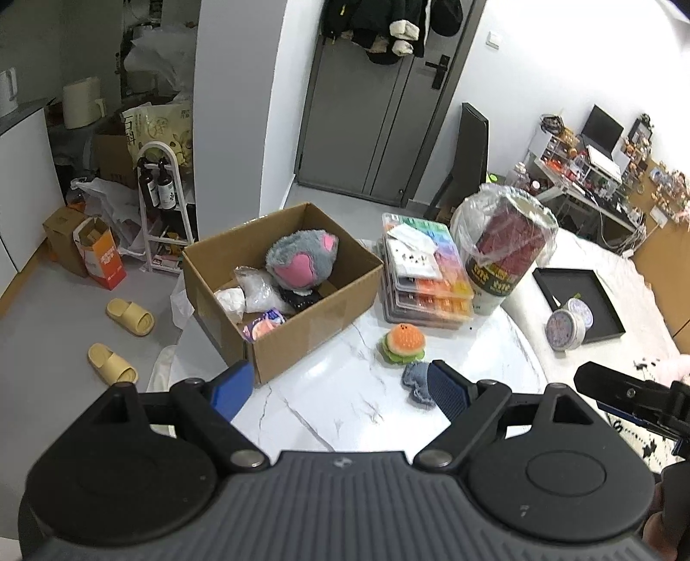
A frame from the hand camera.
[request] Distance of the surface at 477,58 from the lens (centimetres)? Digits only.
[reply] 128.5
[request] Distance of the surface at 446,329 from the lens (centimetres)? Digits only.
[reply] 47.9
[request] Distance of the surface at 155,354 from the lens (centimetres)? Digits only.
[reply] 101.5
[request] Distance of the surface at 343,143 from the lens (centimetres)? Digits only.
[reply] 176.6
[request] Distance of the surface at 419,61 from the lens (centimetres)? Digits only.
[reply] 135.5
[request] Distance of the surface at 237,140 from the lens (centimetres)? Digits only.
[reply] 86.8
